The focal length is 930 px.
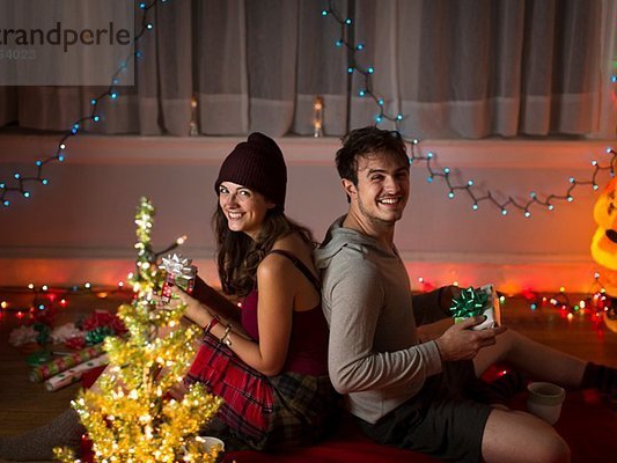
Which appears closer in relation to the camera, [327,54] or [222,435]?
[222,435]

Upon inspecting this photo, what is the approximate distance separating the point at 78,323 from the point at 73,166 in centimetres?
80

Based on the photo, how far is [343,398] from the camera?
99.9 inches

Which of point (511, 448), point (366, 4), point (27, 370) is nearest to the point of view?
point (511, 448)

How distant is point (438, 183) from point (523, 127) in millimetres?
436

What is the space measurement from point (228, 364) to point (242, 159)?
539 millimetres

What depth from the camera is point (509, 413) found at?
2.38 m

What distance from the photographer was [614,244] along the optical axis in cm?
366

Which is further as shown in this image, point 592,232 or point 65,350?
point 592,232

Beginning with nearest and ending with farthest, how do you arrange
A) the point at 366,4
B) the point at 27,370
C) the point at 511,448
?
the point at 511,448, the point at 27,370, the point at 366,4

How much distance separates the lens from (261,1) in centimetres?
391

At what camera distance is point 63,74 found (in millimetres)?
3941

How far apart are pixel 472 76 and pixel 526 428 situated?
1984 mm

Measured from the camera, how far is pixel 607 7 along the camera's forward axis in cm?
392

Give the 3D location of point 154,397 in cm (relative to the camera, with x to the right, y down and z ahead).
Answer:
(-30, 33, 183)

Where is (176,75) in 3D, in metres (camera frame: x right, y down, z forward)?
(-0.56, -0.66, 3.96)

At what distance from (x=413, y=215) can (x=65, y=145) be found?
5.08 feet

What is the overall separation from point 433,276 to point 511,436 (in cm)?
187

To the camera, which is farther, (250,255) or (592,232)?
(592,232)

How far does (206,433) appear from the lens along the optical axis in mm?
2521

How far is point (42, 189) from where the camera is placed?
4099 millimetres

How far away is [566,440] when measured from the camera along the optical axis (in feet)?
8.73

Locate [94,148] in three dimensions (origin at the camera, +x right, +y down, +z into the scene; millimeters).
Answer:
(-925, -358, 4037)
